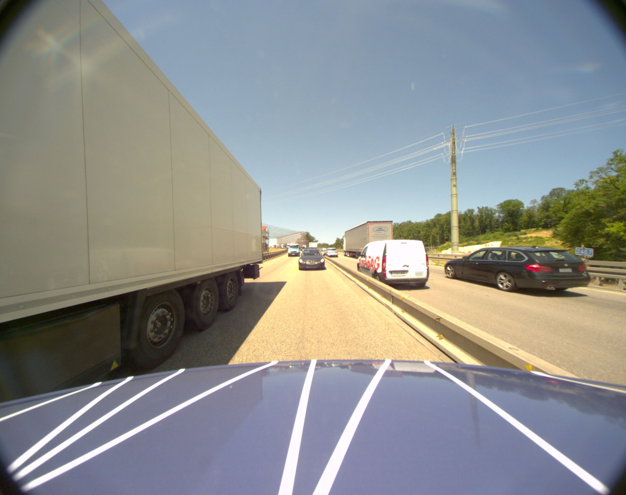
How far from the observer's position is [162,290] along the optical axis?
2947 mm

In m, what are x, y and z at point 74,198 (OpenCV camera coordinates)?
(-2.05, -0.44, 1.87)

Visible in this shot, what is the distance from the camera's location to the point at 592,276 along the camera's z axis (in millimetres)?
5002

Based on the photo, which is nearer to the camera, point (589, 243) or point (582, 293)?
point (582, 293)

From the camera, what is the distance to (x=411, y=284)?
597 cm

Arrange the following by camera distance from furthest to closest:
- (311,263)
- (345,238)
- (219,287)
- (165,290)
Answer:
(345,238) > (311,263) > (219,287) > (165,290)

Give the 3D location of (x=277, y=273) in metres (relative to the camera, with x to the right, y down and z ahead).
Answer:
(-2.38, 1.55, 14.28)

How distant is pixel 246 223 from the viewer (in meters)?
6.80

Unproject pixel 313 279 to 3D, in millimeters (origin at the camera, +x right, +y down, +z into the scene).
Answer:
(-45, 1519, 11286)

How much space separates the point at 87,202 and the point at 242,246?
4353 mm

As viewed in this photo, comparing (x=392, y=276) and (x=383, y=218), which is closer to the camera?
(x=392, y=276)

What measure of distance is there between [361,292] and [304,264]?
7003mm

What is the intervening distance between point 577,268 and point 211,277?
8.39 meters

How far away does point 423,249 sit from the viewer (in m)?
5.98

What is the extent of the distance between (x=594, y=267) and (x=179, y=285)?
8766 millimetres

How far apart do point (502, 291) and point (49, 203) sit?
1074cm

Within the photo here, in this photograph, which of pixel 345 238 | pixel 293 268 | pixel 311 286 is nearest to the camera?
pixel 311 286

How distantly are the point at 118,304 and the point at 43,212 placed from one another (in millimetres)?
1058

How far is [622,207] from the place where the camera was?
141 ft

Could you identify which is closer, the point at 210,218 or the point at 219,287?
the point at 210,218

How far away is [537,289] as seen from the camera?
6.05 m

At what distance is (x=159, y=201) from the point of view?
9.62 feet

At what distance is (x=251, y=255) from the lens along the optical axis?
24.0ft
